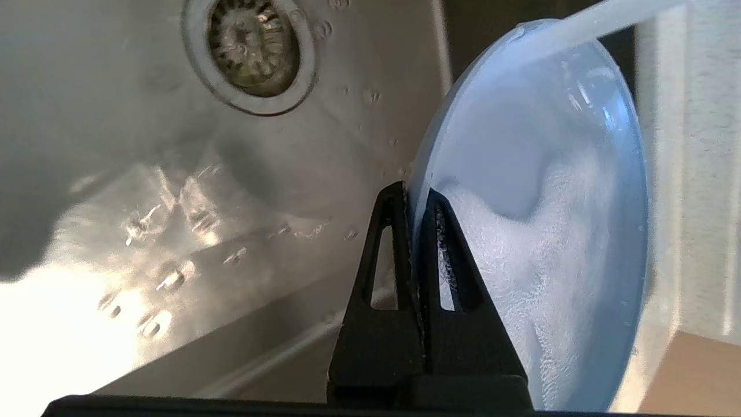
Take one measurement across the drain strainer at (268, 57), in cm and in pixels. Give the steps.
Physical span ~ 10.2 cm
Edges: (190, 57), (314, 57)
Span in pixels = 314 - 190 = 124 px
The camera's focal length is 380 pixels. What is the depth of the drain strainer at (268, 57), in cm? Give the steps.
Depth = focal length * physical span / span in pixels = 380 * 10.2 / 124 = 31.3 cm
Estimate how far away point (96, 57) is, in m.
0.227
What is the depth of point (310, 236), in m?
0.346
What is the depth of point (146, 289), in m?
0.256
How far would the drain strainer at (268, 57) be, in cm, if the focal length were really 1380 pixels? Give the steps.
Depth = focal length * physical span / span in pixels = 1380 * 10.2 / 124 = 113.5 cm
